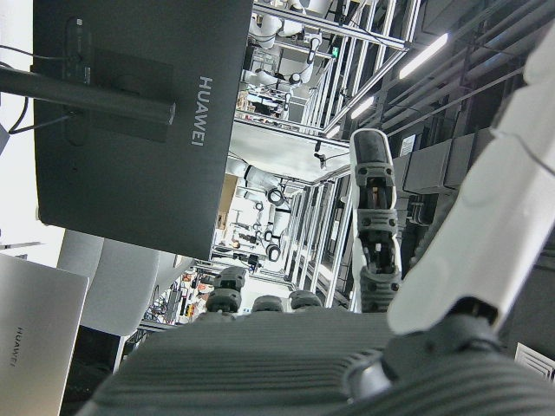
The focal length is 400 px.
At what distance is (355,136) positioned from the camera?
0.20 m

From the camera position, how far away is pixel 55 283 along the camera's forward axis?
726 mm

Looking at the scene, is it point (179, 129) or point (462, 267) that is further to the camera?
point (179, 129)

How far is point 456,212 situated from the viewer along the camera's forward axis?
87 millimetres

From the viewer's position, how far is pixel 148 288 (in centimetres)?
176.7

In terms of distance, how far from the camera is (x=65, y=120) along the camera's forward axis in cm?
64.7

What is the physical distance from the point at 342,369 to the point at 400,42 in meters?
2.44

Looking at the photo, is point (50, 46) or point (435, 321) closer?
point (435, 321)

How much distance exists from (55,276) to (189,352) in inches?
29.50

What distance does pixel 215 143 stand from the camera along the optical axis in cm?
64.9

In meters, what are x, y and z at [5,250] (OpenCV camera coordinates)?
(-0.561, 0.082, 0.823)

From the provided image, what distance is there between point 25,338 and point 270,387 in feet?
2.71

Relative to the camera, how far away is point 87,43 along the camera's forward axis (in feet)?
1.98

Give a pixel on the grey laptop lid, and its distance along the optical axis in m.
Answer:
(35, 339), 0.732 m

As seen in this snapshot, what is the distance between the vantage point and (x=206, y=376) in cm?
8.2

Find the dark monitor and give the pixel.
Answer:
[131, 120]

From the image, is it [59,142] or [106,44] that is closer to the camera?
[106,44]

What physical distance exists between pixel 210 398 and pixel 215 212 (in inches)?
24.73

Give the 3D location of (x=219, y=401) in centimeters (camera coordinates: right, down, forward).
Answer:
(-1.1, 3.7, 7.7)
